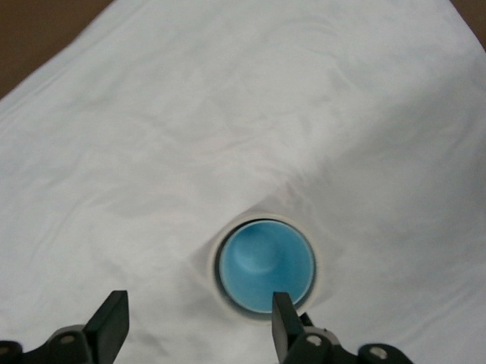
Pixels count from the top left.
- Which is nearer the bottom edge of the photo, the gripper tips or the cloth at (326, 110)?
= the gripper tips
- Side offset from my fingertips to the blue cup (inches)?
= 2.2 to the right
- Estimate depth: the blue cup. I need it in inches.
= 13.4
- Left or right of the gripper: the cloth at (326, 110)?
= right
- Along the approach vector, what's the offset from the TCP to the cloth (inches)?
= 7.3
